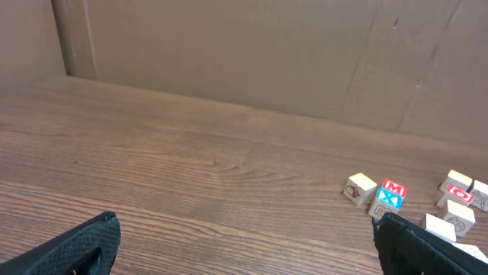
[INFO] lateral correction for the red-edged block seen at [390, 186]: right
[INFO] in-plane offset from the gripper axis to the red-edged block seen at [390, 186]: right: 8.3 inches, down: 5.7 inches
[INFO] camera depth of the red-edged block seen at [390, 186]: 14.0 inches
